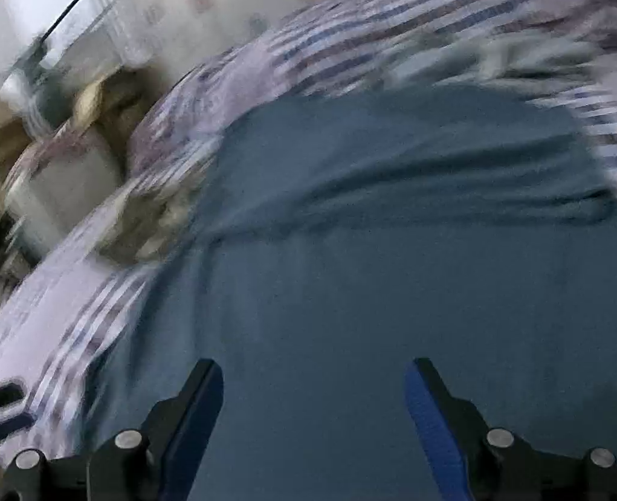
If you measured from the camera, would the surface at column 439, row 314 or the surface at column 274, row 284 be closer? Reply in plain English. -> The surface at column 439, row 314 is the nearer one.
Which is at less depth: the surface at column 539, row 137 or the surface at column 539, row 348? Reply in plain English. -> The surface at column 539, row 348 is nearer the lens.
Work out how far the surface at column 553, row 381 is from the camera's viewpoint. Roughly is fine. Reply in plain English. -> 16 cm, roughly.
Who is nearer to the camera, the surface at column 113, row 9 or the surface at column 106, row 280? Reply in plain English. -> Going with the surface at column 106, row 280.
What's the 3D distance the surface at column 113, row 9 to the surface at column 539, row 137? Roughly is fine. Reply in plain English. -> Just about 191 cm.
